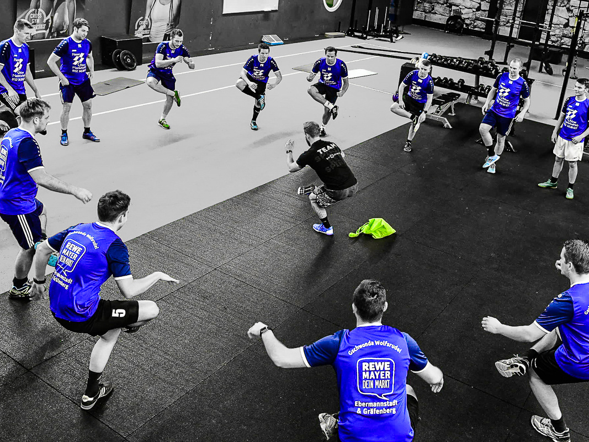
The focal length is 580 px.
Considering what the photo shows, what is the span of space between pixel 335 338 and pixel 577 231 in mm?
5833

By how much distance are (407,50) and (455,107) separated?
6.05 meters

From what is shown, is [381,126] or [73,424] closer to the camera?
[73,424]

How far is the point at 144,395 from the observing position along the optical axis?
4.41 metres

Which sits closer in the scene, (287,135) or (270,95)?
(287,135)

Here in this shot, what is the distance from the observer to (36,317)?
5.20 m

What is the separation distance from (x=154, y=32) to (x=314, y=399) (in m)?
12.3

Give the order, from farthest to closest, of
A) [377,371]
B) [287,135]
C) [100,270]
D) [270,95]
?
1. [270,95]
2. [287,135]
3. [100,270]
4. [377,371]

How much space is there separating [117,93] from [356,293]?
392 inches

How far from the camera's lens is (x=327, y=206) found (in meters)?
7.06

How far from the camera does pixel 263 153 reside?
9540 millimetres

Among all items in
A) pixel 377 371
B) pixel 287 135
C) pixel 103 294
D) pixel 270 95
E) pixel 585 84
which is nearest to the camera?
pixel 377 371

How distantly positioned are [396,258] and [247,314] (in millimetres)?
2051

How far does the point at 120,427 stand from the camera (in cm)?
411

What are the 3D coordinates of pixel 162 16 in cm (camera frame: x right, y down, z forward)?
(-323, -502, 1458)

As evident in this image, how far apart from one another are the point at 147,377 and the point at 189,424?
61cm

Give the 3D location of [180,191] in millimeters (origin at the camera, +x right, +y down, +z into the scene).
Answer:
(-1525, -391, 7960)

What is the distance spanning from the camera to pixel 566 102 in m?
8.37

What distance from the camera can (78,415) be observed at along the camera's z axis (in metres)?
4.19

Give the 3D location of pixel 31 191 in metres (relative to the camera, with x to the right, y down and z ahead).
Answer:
(-2.24, -0.25, 5.12)

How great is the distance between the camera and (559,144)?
27.5ft

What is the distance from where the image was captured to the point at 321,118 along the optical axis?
37.6ft

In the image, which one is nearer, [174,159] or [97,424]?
[97,424]
